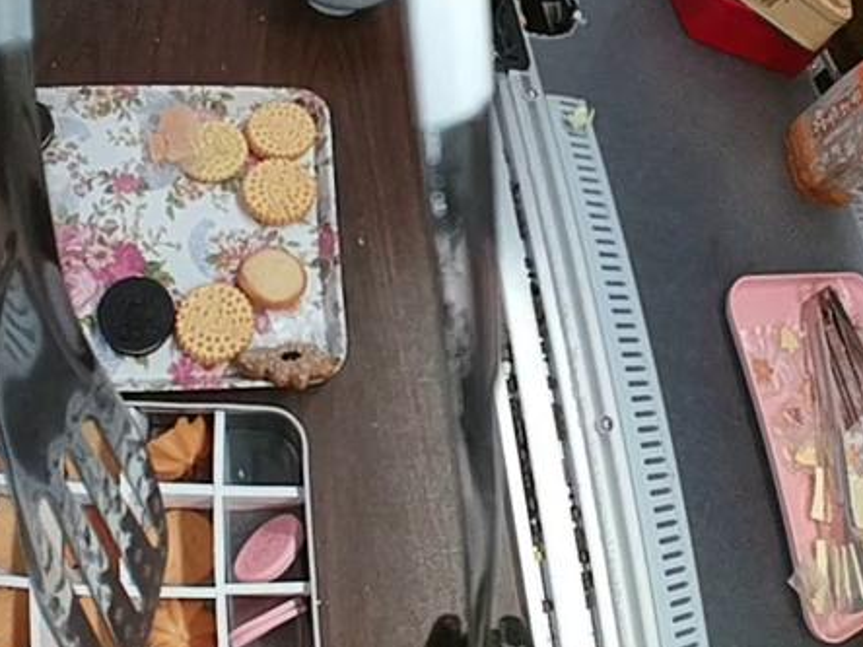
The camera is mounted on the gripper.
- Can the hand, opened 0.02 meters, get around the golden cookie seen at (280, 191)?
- no
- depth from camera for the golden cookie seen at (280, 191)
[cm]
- 40.1 centimeters
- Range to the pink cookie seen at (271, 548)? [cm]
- 29.5 centimeters
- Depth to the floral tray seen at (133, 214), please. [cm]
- 37.0 centimeters
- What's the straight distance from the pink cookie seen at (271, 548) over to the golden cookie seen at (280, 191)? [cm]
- 22.0 centimeters
